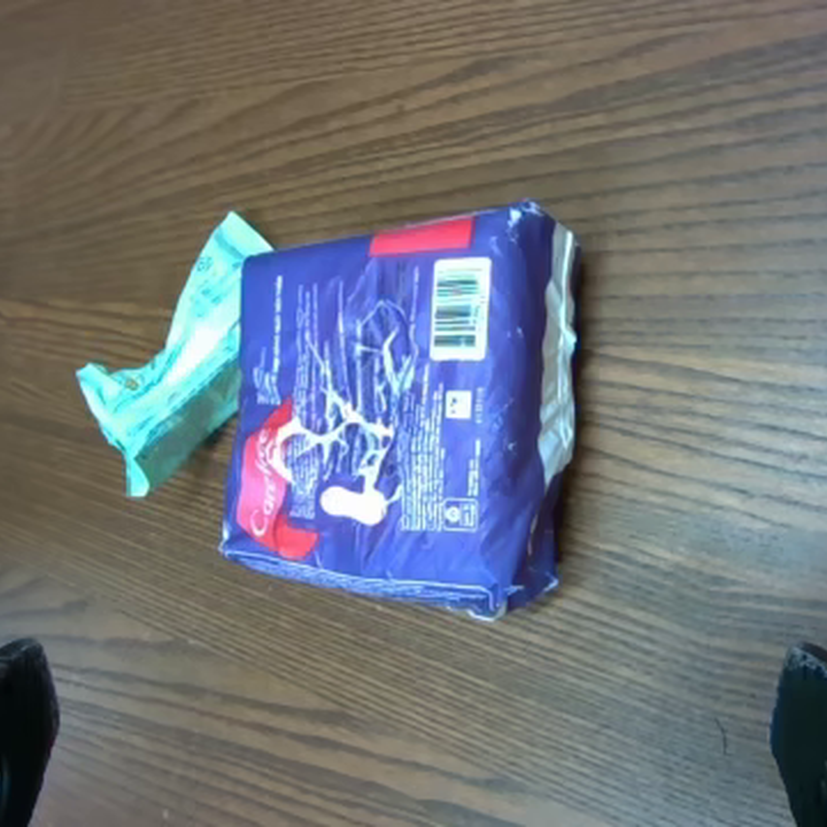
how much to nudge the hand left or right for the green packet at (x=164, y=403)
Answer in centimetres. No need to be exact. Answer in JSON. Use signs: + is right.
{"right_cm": -11}

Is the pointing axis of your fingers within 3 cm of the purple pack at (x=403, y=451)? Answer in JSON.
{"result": false}

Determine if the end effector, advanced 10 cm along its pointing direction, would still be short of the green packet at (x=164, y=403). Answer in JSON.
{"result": true}

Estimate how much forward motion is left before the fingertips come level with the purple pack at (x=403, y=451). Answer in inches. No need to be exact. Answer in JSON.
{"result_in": 6}

